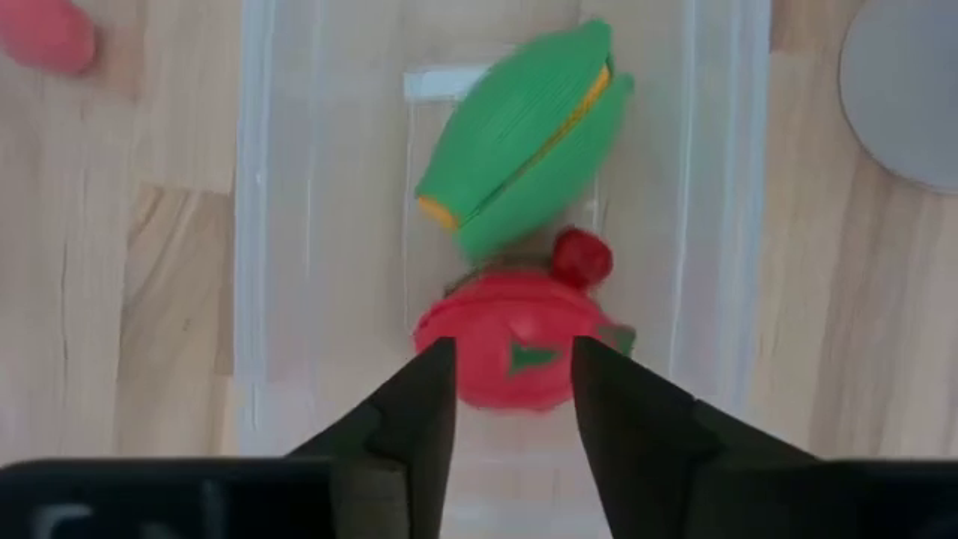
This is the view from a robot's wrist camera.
Which horizontal and vertical shift centers the end effector on the red cherry at (580, 249)? Right: 2.5 cm / up: 0.3 cm
With a tolerance of 2.1 cm, is the gripper pointed at the red toy at (514, 315)? Yes
Would the red toy at (514, 315) remain out ahead of the end effector after it moves 9.6 cm forward? No
Along the approach vector, what's the offset from the TCP to the red cherry at (580, 249)? 6.8 cm
Still short of the green oval toy at (524, 144) after the jaws advance 13 cm straight ahead? No
